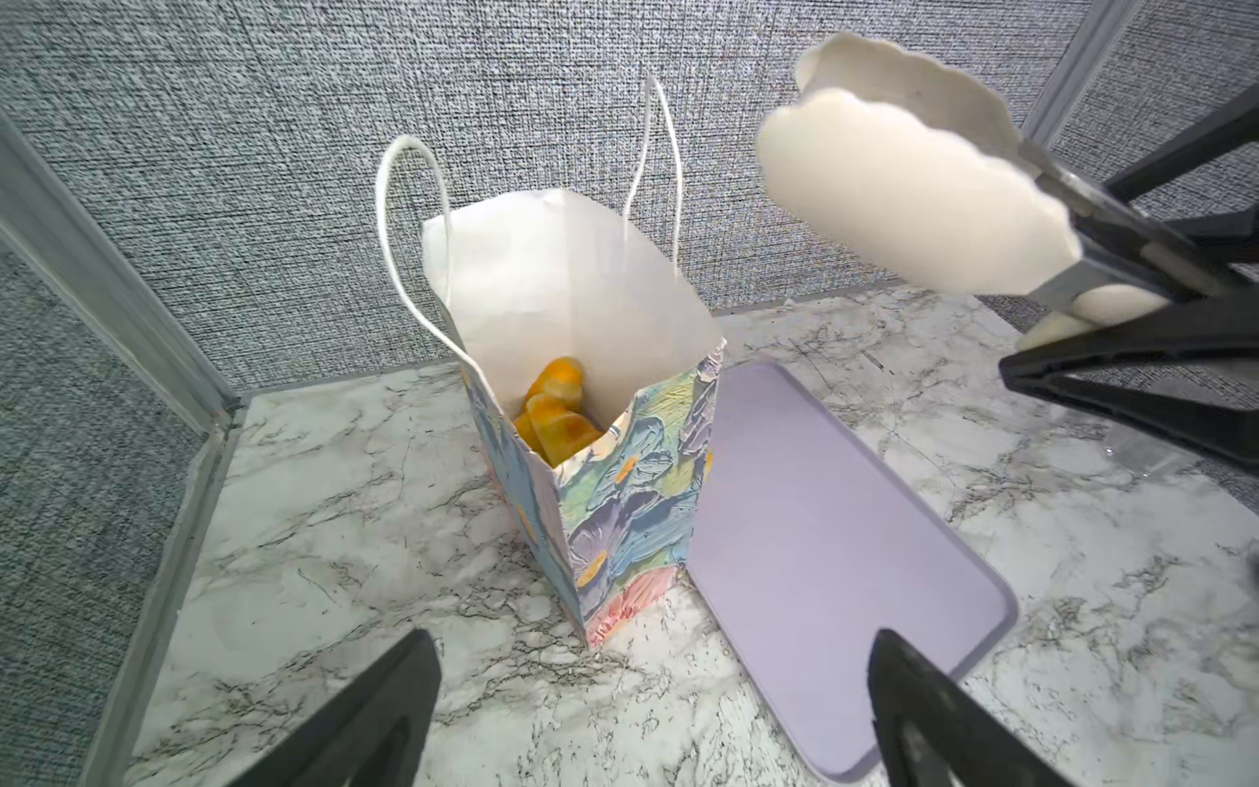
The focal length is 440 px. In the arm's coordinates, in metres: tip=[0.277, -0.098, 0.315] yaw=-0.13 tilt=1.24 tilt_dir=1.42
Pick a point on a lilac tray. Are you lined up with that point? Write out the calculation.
Lilac tray: pixel (823, 559)
Spot straight below the gripper: below the image
Gap right in the image ≈ 0.197 m
Gap up in the image ≈ 0.171 m
Image right, in the arm's axes = (cos(yaw), sin(yaw)) = (cos(-0.13), sin(-0.13)) = (0.992, -0.130)
Image up, in the arm's axes = (-sin(yaw), cos(yaw)) = (0.130, 0.992)
Move = gap right * image right + gap up * image up = 0.197 * (0.992, -0.130) + 0.171 * (0.130, 0.992) = (0.218, 0.144) m
Goal = tip + move = (0.277, -0.098) + (0.218, 0.144) = (0.495, 0.046) m
Length of the move = sqrt(0.218^2 + 0.144^2) = 0.261 m
Lined up (within 0.02 m)? 0.261 >= 0.02, so no
